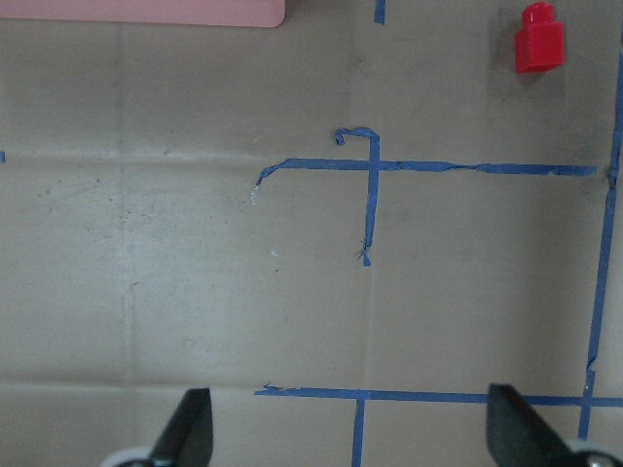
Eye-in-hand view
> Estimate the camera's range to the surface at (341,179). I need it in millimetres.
Looking through the camera, the surface at (341,179) is about 454 millimetres away.
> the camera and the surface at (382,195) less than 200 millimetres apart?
No.
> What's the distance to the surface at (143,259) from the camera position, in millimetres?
The camera sees the surface at (143,259) at a depth of 470 millimetres.
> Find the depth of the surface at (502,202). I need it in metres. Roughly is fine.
The depth of the surface at (502,202) is 0.45 metres.
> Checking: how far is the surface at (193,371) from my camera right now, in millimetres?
Along the camera's viewing axis, the surface at (193,371) is 485 millimetres out.
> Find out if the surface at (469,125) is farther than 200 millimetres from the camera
Yes.
